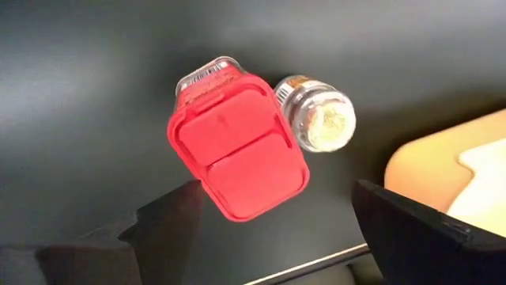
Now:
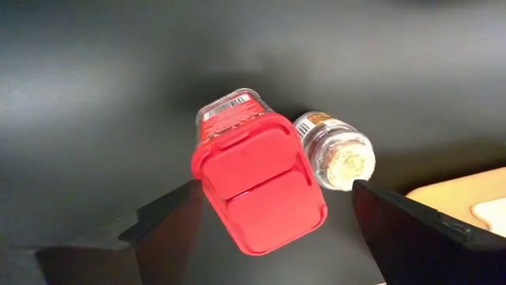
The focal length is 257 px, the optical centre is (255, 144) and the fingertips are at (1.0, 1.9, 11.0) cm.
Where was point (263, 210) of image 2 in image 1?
[245, 176]
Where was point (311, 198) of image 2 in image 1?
[292, 161]
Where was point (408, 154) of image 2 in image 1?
[393, 111]
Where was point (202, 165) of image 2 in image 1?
[177, 132]
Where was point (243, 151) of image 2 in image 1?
[219, 115]
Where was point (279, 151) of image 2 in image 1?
[256, 113]
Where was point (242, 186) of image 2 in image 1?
[220, 151]
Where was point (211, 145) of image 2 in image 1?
[185, 109]
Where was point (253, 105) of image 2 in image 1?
[230, 70]
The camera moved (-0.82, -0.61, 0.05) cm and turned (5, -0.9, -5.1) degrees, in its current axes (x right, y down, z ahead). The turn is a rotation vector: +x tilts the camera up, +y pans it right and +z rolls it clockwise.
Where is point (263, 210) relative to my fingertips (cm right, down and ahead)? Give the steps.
Same point in image 1: (245, 176)
Lens distortion: small
Corrected for the turn = (245, 176) rotated by (-5, 0.9, 5.1) degrees = (245, 198)
Parallax in x = 245 − 263 = -18 px
Pixels from centre = 245 − 255 = -10 px
Depth = (focal length × move right − pixels from centre × move ahead) ÷ parallax = (257 × (-0.82) − (-10) × 0.05) ÷ (-18) = (-210.74 − (-0.5)) ÷ (-18) = -210.24 ÷ (-18) = 11.7 cm
Right of the camera = (x − centre x) × depth ÷ focal length = (263 − 255) × 11.7 ÷ 257 = 0.4 cm
Down from the camera = (y − centre y) × depth ÷ focal length = (210 − 144) × 11.7 ÷ 257 = 3.0 cm
From the fingertips = (right, down, depth) − fingertips = (0.4, 3.0, 11.7) − (1.0, 1.9, 11.0) = (-0.6, 1.1, 0.7) cm
Between the fingers? maybe
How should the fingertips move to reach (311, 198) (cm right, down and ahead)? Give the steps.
Same point in image 1: (292, 161)
Lens distortion: small
Corrected for the turn = (292, 161) rotated by (-5, 0.9, 5.1) degrees = (294, 187)
Parallax in x = 294 − 311 = -17 px
Pixels from centre = 294 − 255 = 39 px
Depth = (focal length × move right − pixels from centre × move ahead) ÷ parallax = (257 × (-0.82) − 39 × 0.05) ÷ (-17) = (-210.74 − 1.95) ÷ (-17) = -212.69 ÷ (-17) = 12.5 cm
Right of the camera = (x − centre x) × depth ÷ focal length = (311 − 255) × 12.5 ÷ 257 = 2.7 cm
Down from the camera = (y − centre y) × depth ÷ focal length = (198 − 144) × 12.5 ÷ 257 = 2.6 cm
From the fingertips = (right, down, depth) − fingertips = (2.7, 2.6, 12.5) − (1.0, 1.9, 11.0) = (1.7, 0.7, 1.5) cm
Between the fingers? maybe
